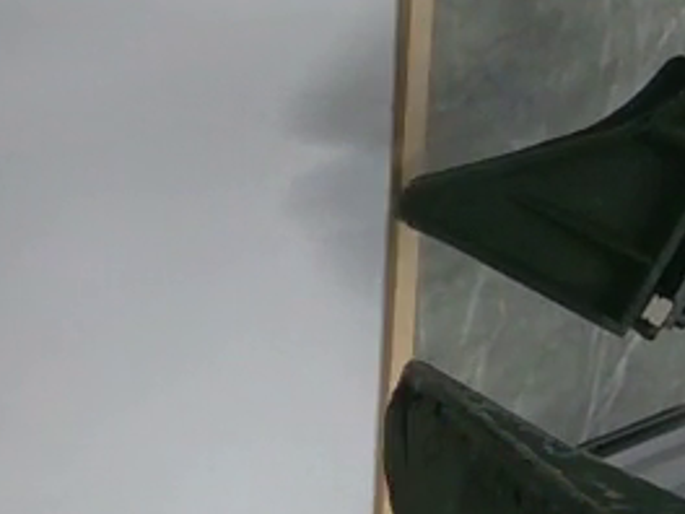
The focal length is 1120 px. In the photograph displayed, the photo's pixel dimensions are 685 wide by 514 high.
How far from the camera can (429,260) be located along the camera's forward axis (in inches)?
21.56

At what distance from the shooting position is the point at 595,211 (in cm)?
37.5

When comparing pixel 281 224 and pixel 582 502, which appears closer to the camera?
pixel 582 502

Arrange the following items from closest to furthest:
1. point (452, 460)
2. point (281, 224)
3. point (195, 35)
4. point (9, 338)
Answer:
point (452, 460) → point (9, 338) → point (195, 35) → point (281, 224)

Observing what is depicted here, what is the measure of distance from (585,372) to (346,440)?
213 millimetres

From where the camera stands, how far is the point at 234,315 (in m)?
0.448

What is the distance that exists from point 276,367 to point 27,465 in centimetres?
12.6

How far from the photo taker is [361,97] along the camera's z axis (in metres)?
0.492

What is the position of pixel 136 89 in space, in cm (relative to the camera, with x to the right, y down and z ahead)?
(-7.3, -6.0, 39.4)

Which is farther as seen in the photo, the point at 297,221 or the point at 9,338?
the point at 297,221

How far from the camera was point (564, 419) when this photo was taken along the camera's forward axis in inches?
26.27

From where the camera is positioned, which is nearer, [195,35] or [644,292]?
[644,292]

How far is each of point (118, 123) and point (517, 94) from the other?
257 mm

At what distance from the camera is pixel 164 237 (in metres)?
0.413

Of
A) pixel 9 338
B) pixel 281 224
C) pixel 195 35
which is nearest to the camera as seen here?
pixel 9 338

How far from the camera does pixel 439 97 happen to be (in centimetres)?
53.6

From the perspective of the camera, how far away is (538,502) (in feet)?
0.337

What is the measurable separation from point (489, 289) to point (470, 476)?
47.3 centimetres

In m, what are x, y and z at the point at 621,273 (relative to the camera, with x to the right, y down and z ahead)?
(0.084, 0.005, 0.375)

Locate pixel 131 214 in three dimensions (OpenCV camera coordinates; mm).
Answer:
(-76, -15, 400)

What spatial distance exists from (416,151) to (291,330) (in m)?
0.098

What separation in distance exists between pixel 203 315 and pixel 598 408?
13.19 inches

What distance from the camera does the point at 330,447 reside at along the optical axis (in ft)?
1.661
